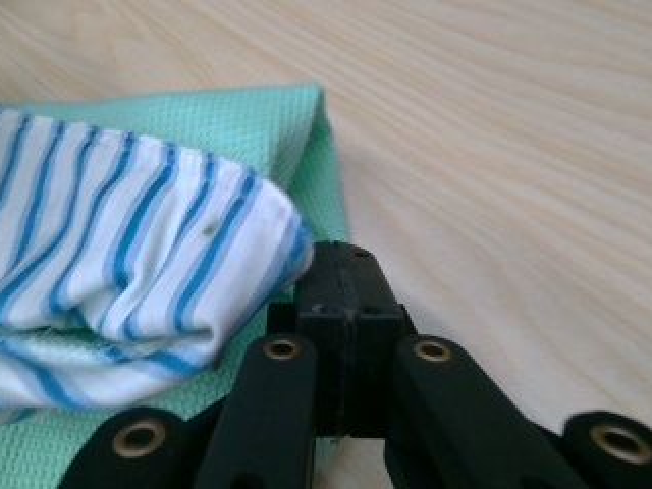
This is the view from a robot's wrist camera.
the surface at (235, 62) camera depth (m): 0.190
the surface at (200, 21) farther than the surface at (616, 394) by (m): 0.090
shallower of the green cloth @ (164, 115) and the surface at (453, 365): surface at (453, 365)
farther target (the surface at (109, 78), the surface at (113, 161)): surface at (109, 78)
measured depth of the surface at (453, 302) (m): 0.131
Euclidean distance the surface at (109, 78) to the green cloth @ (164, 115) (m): 0.089
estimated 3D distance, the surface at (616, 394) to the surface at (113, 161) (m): 0.142
